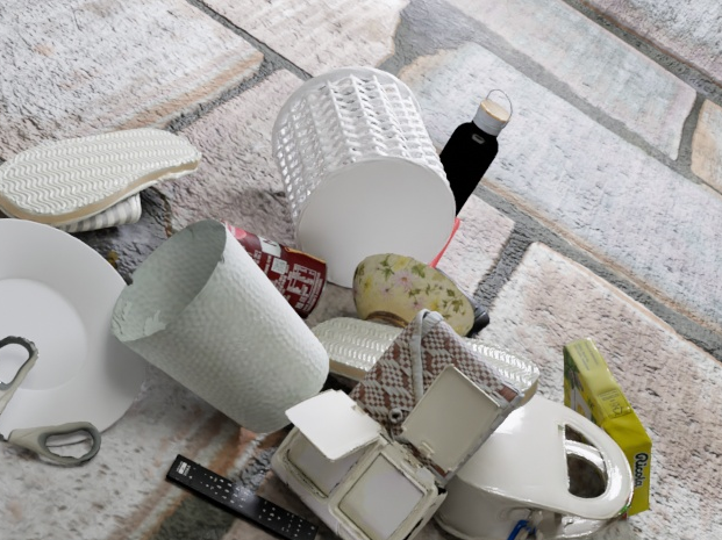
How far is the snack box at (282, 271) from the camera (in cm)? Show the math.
Edge pixels: (227, 224), (306, 317)
True span ≈ 13.0 cm
Apparent span = sqrt((306 - 227)^2 + (317 - 224)^2) = 122 px
Focal length ≈ 1070 px
Depth = focal length * true span / apparent span = 1070 * 13.0 / 122 = 114.0 cm
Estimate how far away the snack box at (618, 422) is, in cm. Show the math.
Edge pixels: (563, 346), (650, 506)
True span ≈ 20.3 cm
Apparent span = sqrt((650 - 563)^2 + (506 - 346)^2) = 182 px
Depth = focal length * true span / apparent span = 1070 * 20.3 / 182 = 119.3 cm
